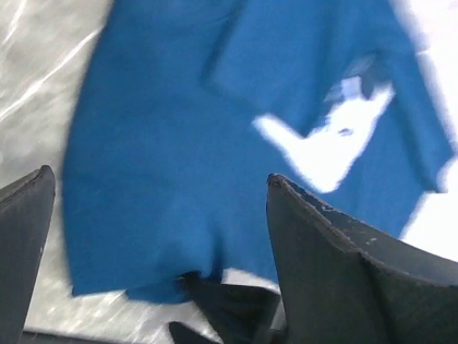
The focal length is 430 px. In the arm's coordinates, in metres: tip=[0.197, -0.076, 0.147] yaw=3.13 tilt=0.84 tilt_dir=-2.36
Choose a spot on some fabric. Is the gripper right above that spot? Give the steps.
Fabric: at (254, 57)
Going straight down, the gripper lands at: (20, 98)
Gap right in the image ≈ 0.195 m
Gap up in the image ≈ 0.008 m
Image right, in the arm's axes = (cos(yaw), sin(yaw)) = (cos(3.13), sin(3.13)) = (-1.000, 0.012)
Image up, in the arm's axes = (-sin(yaw), cos(yaw)) = (-0.012, -1.000)
Move = gap right × image right + gap up × image up = 0.195 × (-1.000, 0.012) + 0.008 × (-0.012, -1.000) = (-0.195, -0.006) m
Target = tip + move = (0.197, -0.076) + (-0.195, -0.006) = (0.002, -0.082) m
Length of the move = √((-0.195)² + (-0.006)²) = 0.195 m
Lined up (within 0.02 m)? 0.195 ≥ 0.02, so no
